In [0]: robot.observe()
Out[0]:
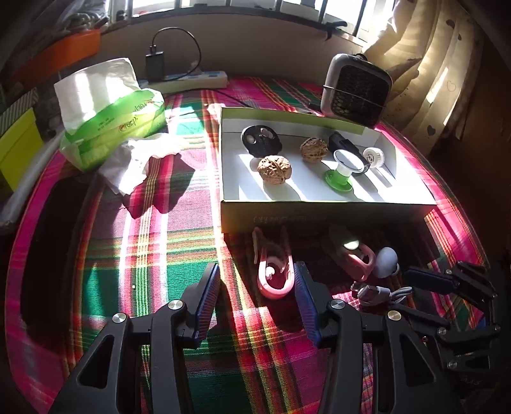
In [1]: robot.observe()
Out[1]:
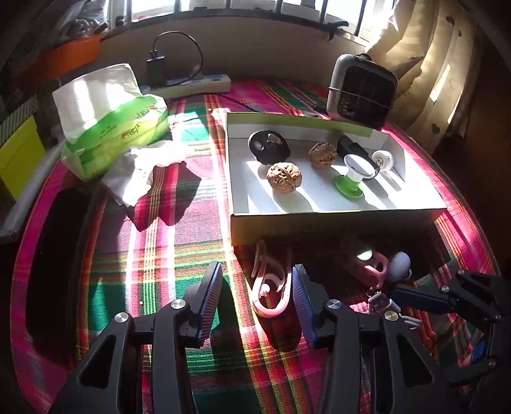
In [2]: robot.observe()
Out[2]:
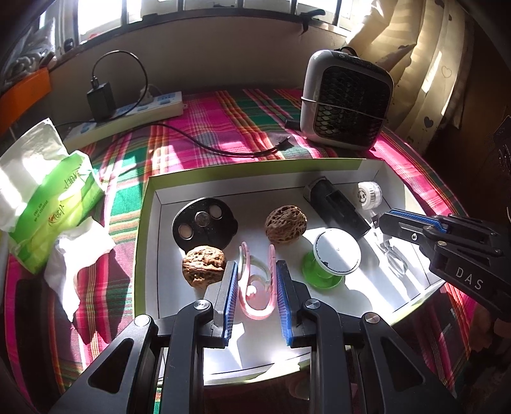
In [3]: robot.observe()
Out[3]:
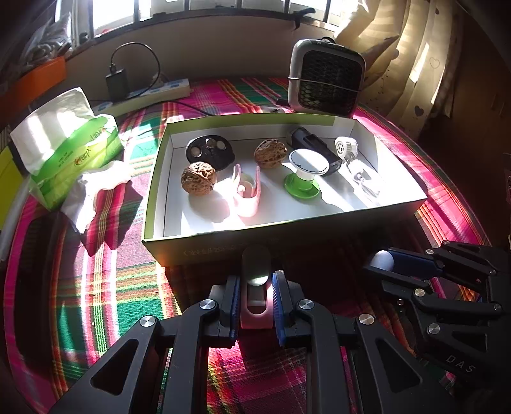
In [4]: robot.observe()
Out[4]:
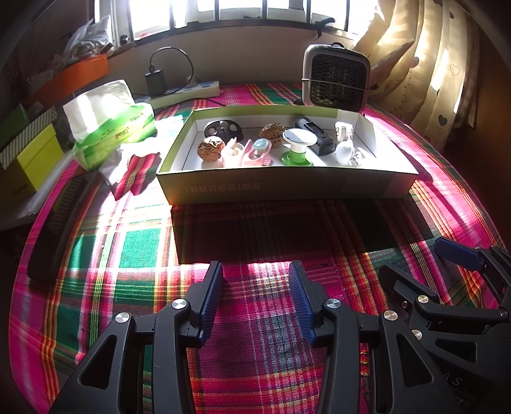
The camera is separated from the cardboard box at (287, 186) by 15.1 centimeters.
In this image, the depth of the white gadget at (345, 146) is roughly 18.2 centimeters.
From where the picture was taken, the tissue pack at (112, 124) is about 22.3 centimeters away.
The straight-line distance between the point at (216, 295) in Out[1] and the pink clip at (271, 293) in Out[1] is 3.9 centimeters.
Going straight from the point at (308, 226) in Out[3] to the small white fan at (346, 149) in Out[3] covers 12.9 centimeters.
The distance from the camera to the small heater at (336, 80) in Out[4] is 24.5 centimeters.
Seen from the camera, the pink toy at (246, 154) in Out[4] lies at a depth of 17.2 centimeters.
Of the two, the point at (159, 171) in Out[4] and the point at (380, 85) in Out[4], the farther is the point at (380, 85) in Out[4].
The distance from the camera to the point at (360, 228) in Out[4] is 14.7 centimeters.
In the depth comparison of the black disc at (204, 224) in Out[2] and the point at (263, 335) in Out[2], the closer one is the point at (263, 335) in Out[2].
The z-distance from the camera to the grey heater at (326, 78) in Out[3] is 22.2 centimeters.
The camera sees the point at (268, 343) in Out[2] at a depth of 10.6 centimeters.
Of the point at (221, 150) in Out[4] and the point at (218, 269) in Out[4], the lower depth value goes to the point at (218, 269) in Out[4].
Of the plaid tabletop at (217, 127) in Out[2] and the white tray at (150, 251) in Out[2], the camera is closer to the white tray.
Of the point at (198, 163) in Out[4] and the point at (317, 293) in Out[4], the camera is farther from the point at (198, 163) in Out[4].
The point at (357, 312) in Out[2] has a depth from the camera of 11.9 centimeters.
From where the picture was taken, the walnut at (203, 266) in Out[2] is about 11.2 centimeters away.
